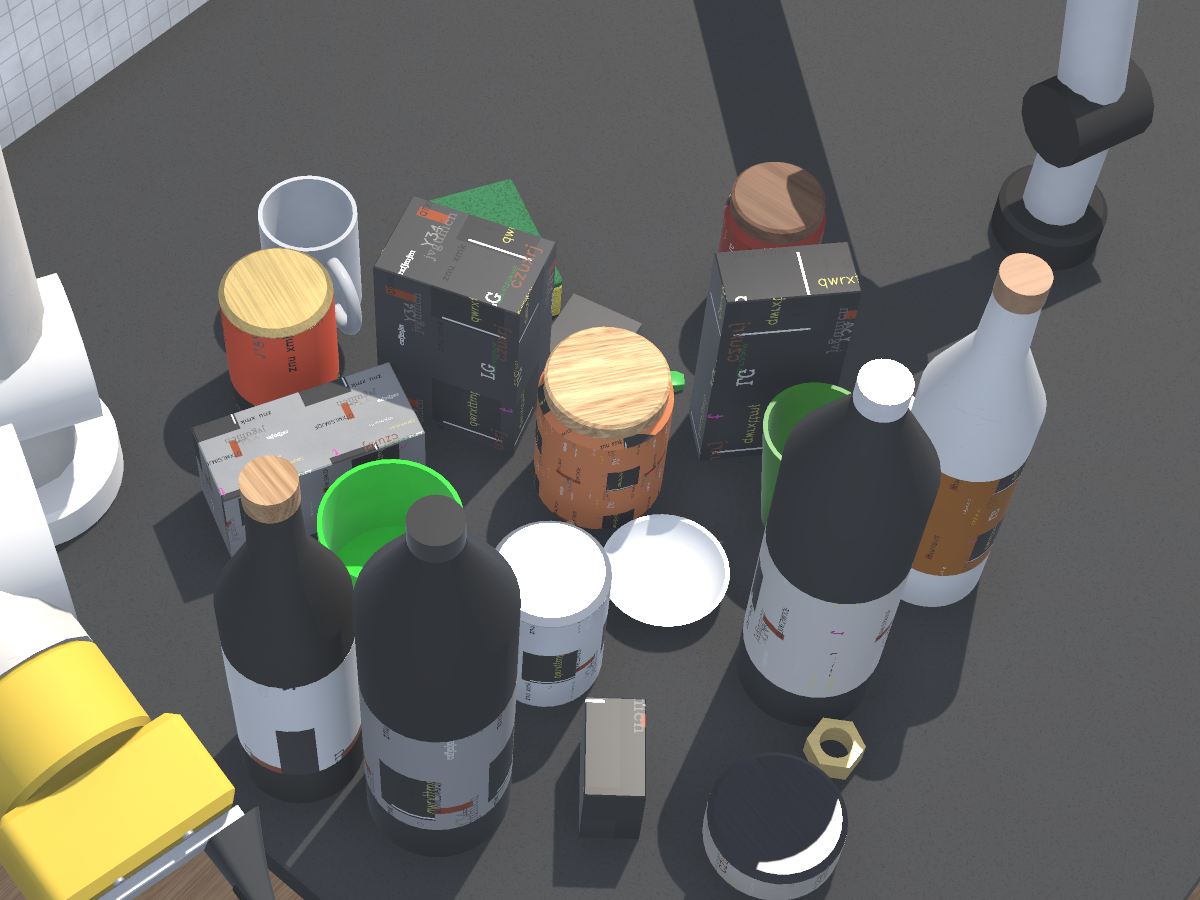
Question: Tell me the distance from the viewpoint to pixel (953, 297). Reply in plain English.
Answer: Looks like 1.54 m.

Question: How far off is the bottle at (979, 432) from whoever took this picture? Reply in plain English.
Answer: Roughly 1.24 m from the viewpoint.

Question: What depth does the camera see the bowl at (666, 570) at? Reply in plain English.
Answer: Roughly 1.39 m.

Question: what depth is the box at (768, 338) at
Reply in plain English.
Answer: Maybe 1.34 m.

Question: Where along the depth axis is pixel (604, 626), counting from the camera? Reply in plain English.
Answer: Its depth is about 1.30 m.

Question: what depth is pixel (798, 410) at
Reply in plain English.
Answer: It's about 1.38 m away.

